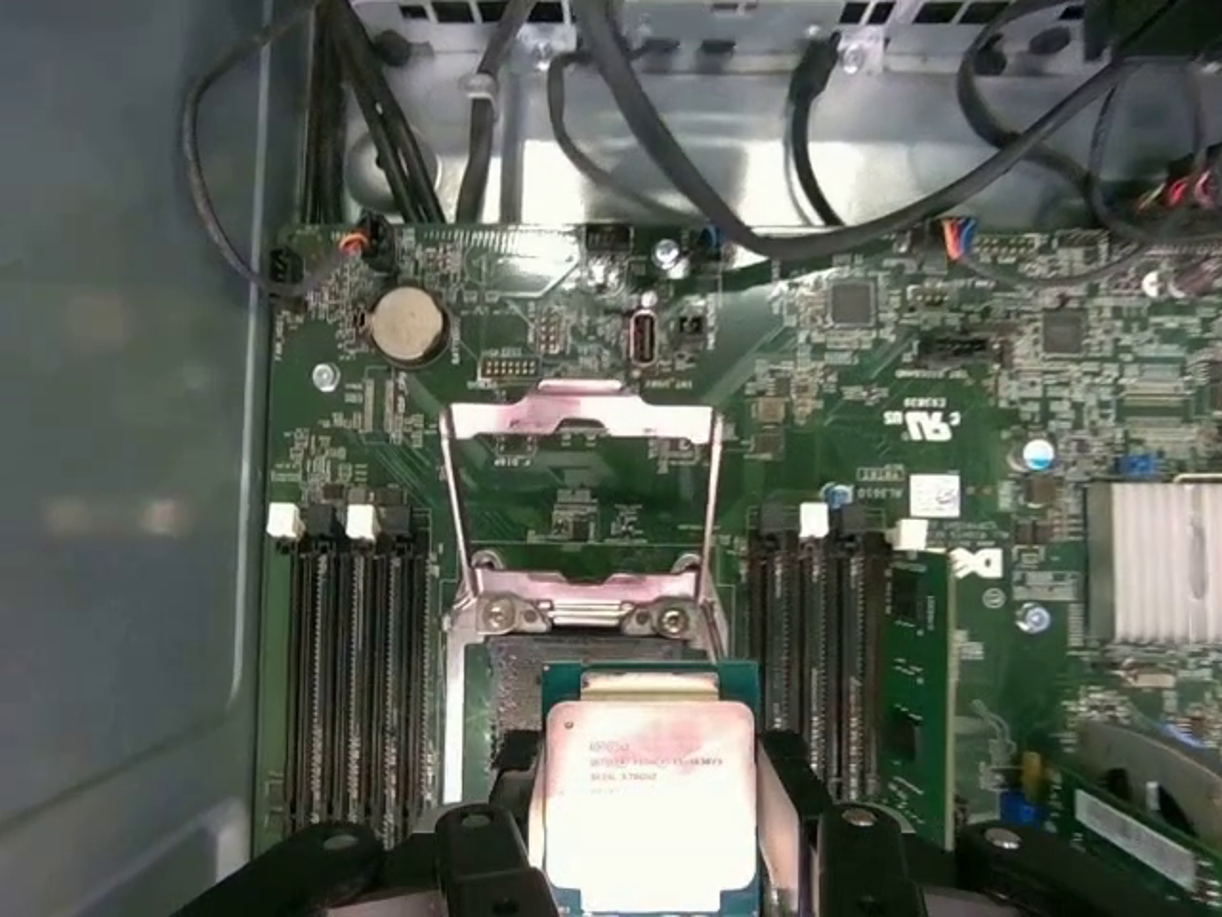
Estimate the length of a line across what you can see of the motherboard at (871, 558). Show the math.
Real size ≈ 24.2 cm
Edges: (267, 530), (1209, 574)
Size in the image = √((1209 - 267)² + (574 - 530)²) = 943 px
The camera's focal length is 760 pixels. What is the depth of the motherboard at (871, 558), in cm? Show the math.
Depth = focal length × real size / size in the image = 760 × 24.2 / 943 = 19.5 cm
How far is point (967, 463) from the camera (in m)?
0.206
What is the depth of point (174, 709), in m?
0.174
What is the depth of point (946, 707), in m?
0.171
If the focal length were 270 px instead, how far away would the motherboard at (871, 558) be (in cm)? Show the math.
Depth = focal length × real size / size in the image = 270 × 24.2 / 943 = 6.9 cm
